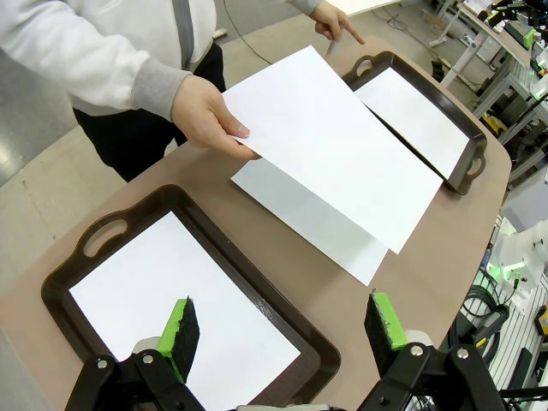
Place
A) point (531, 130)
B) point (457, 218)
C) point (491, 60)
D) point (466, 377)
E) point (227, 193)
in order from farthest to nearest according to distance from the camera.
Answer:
point (491, 60), point (531, 130), point (457, 218), point (227, 193), point (466, 377)

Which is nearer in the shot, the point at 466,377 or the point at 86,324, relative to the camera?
the point at 466,377

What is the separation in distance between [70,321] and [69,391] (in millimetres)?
114

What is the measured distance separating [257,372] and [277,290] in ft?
0.411

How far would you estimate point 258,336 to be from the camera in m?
0.427

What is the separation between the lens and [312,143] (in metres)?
0.403

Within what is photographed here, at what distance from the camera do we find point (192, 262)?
17.82 inches

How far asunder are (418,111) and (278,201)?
46.6 centimetres

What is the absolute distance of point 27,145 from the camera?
4.582 feet

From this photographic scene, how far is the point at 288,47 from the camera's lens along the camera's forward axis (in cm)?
211.1

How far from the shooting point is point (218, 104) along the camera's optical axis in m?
0.347

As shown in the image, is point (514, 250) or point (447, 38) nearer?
point (514, 250)

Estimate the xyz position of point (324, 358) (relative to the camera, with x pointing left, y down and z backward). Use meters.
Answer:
(-0.076, 0.224, -0.427)

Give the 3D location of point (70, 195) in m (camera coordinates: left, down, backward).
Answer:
(1.037, -0.072, -1.349)

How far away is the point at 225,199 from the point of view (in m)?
0.511

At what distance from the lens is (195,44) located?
1.671 feet

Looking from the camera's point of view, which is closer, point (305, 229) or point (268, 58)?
point (305, 229)

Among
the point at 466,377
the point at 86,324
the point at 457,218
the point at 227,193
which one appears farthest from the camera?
the point at 457,218

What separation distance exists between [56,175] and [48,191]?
0.096m

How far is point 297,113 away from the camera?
1.348 ft

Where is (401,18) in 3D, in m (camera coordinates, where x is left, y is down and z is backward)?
(-1.391, -2.086, -2.726)

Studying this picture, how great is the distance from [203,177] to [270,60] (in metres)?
1.797

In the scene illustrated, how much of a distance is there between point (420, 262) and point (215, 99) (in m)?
0.459
